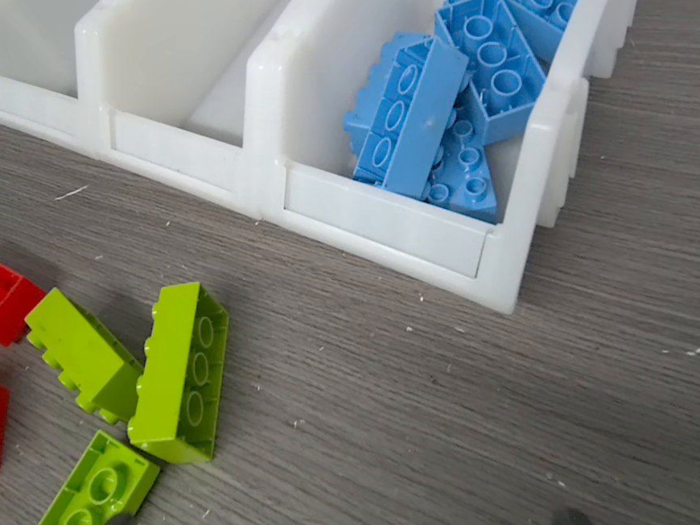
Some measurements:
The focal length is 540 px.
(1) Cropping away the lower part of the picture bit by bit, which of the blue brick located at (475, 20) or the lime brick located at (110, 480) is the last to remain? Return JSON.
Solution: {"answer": "the blue brick"}
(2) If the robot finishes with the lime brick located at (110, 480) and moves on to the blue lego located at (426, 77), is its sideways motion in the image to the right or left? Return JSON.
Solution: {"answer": "right"}
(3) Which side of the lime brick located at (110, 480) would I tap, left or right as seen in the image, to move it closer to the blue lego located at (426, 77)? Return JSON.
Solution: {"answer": "left"}
